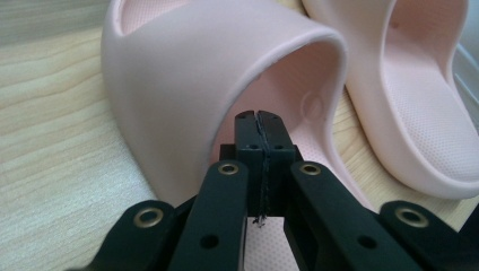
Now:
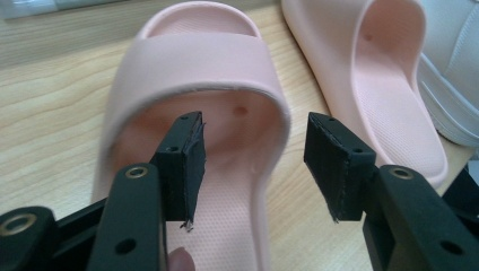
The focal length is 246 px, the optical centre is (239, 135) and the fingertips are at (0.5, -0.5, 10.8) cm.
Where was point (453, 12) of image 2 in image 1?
out of view
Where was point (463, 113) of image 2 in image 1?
out of view
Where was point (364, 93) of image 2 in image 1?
[394, 85]
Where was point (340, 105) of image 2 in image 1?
[367, 98]
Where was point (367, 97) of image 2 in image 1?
[398, 90]
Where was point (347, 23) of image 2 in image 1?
[378, 4]
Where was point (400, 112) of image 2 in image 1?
[435, 107]
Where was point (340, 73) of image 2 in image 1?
[367, 63]
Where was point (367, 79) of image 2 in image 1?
[397, 70]
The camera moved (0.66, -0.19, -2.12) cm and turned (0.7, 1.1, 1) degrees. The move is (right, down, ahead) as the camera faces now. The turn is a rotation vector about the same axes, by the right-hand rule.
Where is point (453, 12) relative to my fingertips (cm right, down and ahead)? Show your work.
Same point in image 1: out of view, so can't triangulate
Estimated depth ~ 23.3 cm
Right of the camera = (x - centre x) * depth / focal length = (453 - 239) * 23.3 / 246 = 20.3 cm
Down from the camera = (y - centre y) * depth / focal length = (12 - 135) * 23.3 / 246 = -11.7 cm
From the fingertips = (right, down, depth) - fingertips = (20.3, -11.7, 23.3) - (0.5, -0.5, 10.8) = (19.8, -11.2, 12.5) cm
Between the fingers? no
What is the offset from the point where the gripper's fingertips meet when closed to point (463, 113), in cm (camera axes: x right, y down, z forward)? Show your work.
Same point in image 1: out of view, so can't triangulate
Estimated depth ~ 23.5 cm
Right of the camera ~ 21.7 cm
Down from the camera ~ -2.1 cm
From the fingertips = (right, down, depth) - fingertips = (21.7, -2.1, 23.5) - (0.5, -0.5, 10.8) = (21.2, -1.6, 12.7) cm
Between the fingers? no
